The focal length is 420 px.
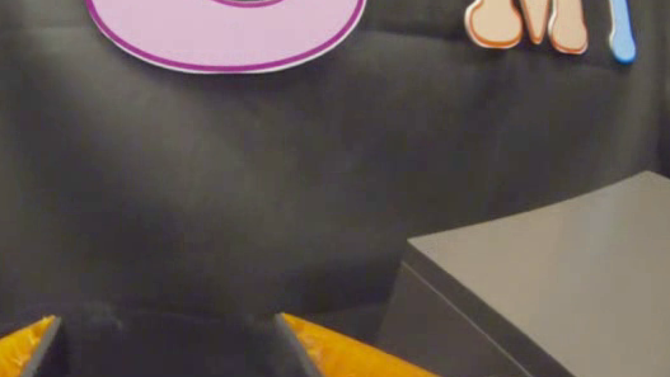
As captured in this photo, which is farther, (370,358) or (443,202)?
(443,202)

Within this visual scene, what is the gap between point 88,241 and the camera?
36.3cm

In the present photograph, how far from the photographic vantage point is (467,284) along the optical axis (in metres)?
0.202

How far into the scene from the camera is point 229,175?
1.292ft

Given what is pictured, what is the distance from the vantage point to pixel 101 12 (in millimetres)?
287

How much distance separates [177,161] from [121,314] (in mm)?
222

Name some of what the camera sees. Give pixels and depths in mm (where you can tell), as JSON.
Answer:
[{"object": "grey box", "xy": [582, 293]}, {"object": "black cloth wall", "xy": [61, 141], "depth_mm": 317}]

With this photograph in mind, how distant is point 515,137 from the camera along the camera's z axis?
516 mm

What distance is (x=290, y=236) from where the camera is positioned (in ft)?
1.457

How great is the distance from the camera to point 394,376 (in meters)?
0.110

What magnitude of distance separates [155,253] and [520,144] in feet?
1.570

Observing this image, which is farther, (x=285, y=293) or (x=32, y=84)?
(x=285, y=293)

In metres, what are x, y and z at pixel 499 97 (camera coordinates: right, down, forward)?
(0.211, -0.117, 0.477)

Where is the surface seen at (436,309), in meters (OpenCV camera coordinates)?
(0.061, 0.074, 0.219)

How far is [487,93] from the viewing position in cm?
46.7

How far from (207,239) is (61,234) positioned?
0.498ft

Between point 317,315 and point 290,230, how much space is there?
0.146m

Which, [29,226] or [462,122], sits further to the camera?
[462,122]
